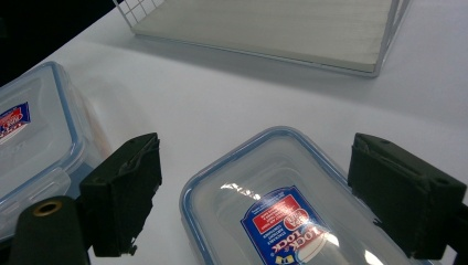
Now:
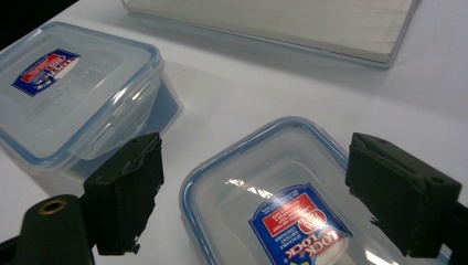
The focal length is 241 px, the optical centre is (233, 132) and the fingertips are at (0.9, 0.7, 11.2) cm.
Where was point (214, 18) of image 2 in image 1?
[213, 36]
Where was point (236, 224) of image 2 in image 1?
[229, 224]
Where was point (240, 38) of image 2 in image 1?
[237, 54]
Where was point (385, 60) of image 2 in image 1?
[371, 70]
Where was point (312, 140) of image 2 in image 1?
[299, 148]
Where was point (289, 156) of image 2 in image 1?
[277, 162]
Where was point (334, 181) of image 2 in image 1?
[317, 183]
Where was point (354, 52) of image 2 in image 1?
[342, 63]
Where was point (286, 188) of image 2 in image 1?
[274, 190]
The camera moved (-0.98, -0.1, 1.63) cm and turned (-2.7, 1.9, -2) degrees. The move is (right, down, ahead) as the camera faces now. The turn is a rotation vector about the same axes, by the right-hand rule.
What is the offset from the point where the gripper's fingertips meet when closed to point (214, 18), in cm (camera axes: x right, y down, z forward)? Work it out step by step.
In image 1: (213, 36)
Lens distortion: small
Without the rotation = (213, 36) rotated by (2.7, -1.9, 2) degrees = (208, 21)
Shift in x = 208 - 214 = -6 px, too small to triangulate
Depth ≈ 30.6 cm
Right of the camera = (x - centre x) × depth / focal length = (214 - 233) × 30.6 / 241 = -2.4 cm
Down from the camera = (y - centre y) × depth / focal length = (18 - 132) × 30.6 / 241 = -14.5 cm
From the fingertips = (right, down, depth) - fingertips = (-2.4, -14.5, 30.6) - (0.9, 0.7, 11.2) = (-3.3, -15.2, 19.4) cm
Between the fingers? no
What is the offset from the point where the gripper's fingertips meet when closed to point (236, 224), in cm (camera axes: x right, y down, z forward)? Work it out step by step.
In image 1: (229, 224)
Lens distortion: small
Without the rotation = (229, 224) rotated by (2.7, -1.9, 2) degrees = (218, 211)
Shift in x = 218 - 236 = -18 px
Pixels from centre = 218 - 233 = -15 px
Depth = (focal length × move right - pixels from centre × move ahead) / shift = (241 × (-0.98) - (-15) × 1.63) / (-18) = (-236.18 - (-24.45)) / (-18) = -211.73 / (-18) = 11.8 cm
Right of the camera = (x - centre x) × depth / focal length = (236 - 233) × 11.8 / 241 = 0.1 cm
Down from the camera = (y - centre y) × depth / focal length = (224 - 132) × 11.8 / 241 = 4.5 cm
From the fingertips = (right, down, depth) - fingertips = (0.1, 4.5, 11.8) - (0.9, 0.7, 11.2) = (-0.8, 3.8, 0.6) cm
Between the fingers? no
